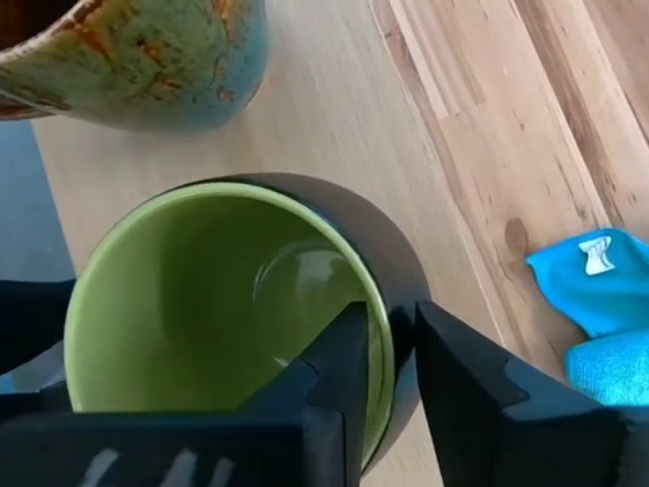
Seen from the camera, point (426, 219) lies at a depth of 20.2 cm.
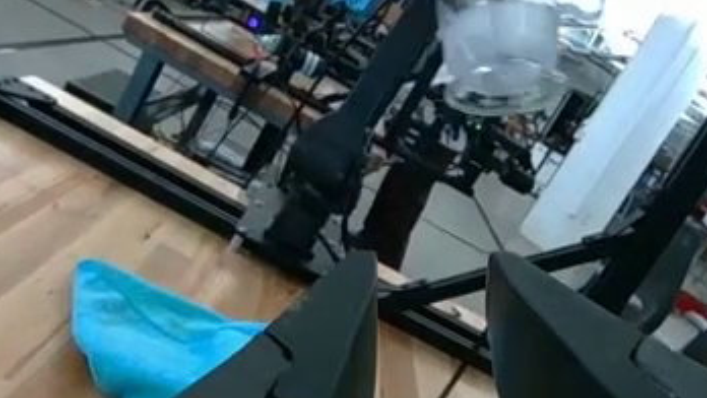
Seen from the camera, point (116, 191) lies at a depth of 73.4 cm.
